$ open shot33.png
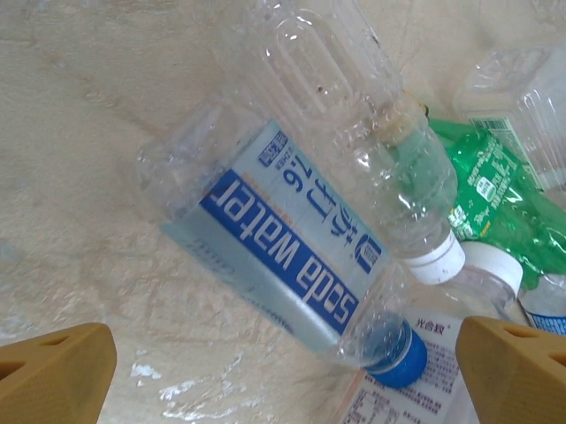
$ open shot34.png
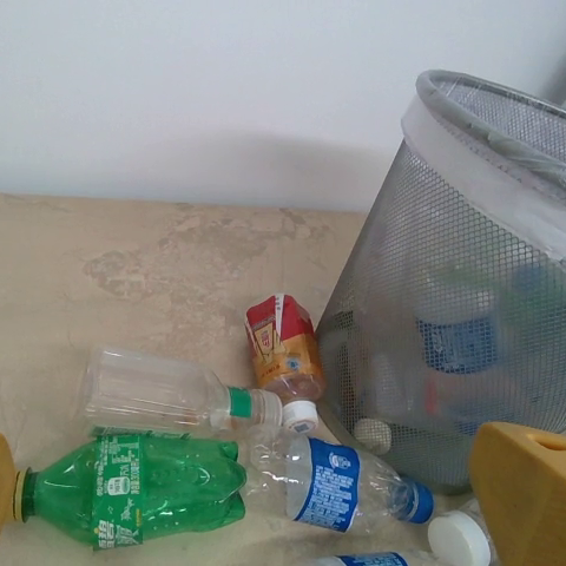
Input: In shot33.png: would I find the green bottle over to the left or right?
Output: Right
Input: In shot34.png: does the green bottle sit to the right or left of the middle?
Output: Left
